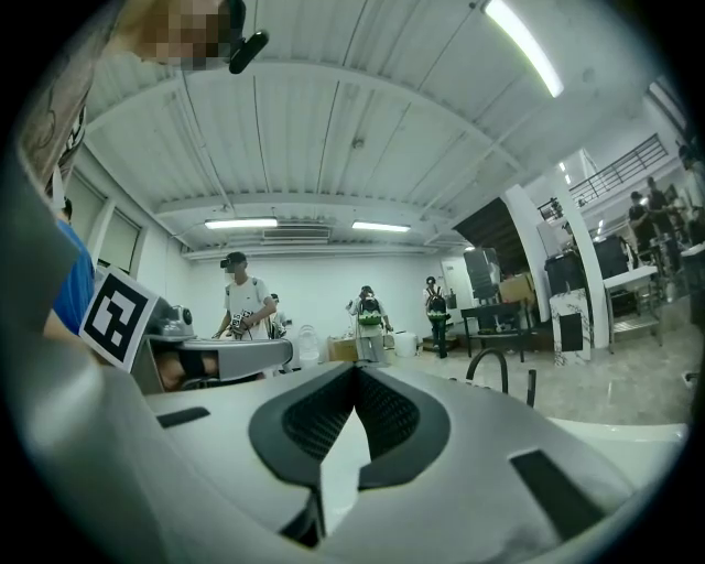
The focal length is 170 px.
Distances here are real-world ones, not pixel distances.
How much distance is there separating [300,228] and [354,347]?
2371mm

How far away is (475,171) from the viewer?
202.1cm

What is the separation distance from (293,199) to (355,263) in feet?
7.346

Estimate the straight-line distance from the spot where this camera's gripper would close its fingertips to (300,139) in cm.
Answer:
215.9

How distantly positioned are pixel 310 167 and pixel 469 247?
491.0 centimetres

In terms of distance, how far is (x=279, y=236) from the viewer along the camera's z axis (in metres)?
2.926

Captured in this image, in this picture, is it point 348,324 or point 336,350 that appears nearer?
point 336,350

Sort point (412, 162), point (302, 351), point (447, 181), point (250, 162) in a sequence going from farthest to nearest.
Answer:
point (302, 351), point (447, 181), point (412, 162), point (250, 162)

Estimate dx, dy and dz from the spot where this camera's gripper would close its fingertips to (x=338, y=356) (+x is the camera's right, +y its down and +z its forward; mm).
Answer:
(-239, 1273, 2605)

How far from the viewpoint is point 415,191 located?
2.524 m

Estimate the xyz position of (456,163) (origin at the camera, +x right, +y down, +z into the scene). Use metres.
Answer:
(1.524, -1.708, 1.921)

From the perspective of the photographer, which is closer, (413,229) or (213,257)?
(213,257)

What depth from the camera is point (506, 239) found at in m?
3.039

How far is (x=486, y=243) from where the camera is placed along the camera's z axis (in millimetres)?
3431

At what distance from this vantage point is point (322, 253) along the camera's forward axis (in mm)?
3858

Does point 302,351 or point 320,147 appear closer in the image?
point 320,147

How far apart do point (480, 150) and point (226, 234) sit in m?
4.633

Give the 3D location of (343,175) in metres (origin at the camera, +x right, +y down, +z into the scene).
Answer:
(-0.137, -1.438, 2.083)

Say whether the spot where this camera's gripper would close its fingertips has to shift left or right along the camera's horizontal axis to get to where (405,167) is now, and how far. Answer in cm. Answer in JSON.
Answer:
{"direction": "right", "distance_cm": 75.3}

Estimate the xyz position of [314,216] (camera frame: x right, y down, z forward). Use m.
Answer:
(-0.712, -1.166, 2.924)

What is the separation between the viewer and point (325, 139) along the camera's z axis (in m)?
1.512

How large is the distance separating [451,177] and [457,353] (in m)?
3.199

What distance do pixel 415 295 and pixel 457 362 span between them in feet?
7.306

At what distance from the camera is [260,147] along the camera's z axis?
4.681 feet

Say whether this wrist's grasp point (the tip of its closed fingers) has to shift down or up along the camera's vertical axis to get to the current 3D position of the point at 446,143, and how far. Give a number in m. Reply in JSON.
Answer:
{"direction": "up", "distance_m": 1.786}

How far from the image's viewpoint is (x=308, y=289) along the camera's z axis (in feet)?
11.990

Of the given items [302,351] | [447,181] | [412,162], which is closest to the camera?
[412,162]
